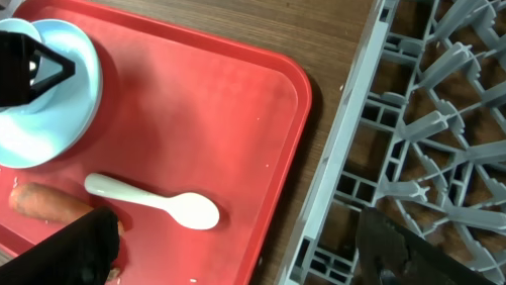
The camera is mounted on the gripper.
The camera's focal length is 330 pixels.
**Question:** Check whether the thin pale handle lies right of the TCP.
(a) Yes (b) No
**Answer:** (b) No

**Question:** how far do the fingers have to go forward to get to the thin pale handle
(a) 20.9 centimeters (b) 11.0 centimeters (c) 5.8 centimeters
**Answer:** (a) 20.9 centimeters

